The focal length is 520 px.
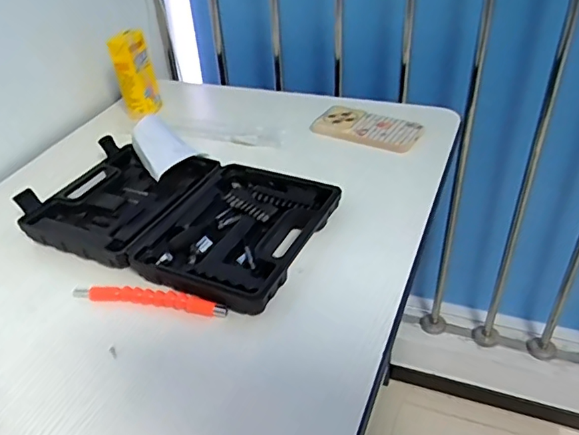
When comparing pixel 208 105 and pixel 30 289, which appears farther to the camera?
pixel 208 105

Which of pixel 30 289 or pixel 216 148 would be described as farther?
pixel 216 148

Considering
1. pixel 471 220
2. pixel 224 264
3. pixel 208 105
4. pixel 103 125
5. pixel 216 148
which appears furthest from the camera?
pixel 471 220

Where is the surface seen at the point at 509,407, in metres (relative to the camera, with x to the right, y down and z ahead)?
(0.543, 0.469, 1.274)

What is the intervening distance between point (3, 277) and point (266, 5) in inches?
26.94

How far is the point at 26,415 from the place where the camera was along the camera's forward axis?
43.7cm

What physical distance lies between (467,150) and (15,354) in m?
0.979

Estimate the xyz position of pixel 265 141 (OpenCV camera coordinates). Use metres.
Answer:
(-0.037, -0.116, 0.809)

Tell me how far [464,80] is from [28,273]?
0.858m

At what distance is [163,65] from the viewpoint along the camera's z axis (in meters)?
1.109

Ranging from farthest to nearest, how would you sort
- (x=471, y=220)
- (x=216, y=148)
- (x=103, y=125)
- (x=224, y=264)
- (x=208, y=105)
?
(x=471, y=220) → (x=208, y=105) → (x=103, y=125) → (x=216, y=148) → (x=224, y=264)

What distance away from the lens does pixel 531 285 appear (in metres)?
1.260

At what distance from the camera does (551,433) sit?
1223 mm

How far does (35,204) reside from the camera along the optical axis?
2.123 ft

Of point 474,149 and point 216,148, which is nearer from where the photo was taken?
point 216,148

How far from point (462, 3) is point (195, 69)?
0.588m

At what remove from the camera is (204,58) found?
3.856ft

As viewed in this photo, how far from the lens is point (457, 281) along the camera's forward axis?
4.251 feet

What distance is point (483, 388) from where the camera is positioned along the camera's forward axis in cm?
128.0

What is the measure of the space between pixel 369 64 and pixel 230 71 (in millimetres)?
298

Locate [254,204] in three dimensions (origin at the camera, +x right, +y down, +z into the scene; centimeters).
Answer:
(-4.2, -1.5, 61.5)

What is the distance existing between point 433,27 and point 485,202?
409 mm

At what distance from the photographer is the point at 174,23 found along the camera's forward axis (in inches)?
44.65
